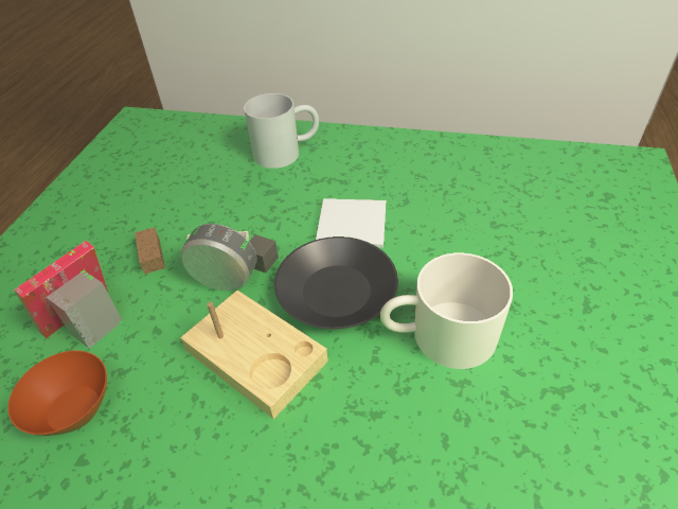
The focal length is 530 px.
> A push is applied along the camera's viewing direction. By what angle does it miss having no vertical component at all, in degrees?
45 deg
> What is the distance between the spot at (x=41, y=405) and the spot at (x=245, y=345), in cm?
21.1 cm
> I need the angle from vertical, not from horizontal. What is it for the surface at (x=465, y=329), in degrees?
0 deg
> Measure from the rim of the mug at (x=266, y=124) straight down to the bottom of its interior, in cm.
8.2 cm
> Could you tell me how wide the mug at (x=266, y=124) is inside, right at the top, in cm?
7.1 cm
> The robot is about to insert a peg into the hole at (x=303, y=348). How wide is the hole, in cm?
2.0 cm
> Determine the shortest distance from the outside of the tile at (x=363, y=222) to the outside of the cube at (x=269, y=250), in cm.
5.2 cm
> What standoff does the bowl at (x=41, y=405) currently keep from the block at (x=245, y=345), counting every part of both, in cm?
7.9 cm
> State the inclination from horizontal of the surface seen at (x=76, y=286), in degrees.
0 deg
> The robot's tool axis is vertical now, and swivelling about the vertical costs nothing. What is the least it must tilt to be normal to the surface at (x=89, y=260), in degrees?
74 deg
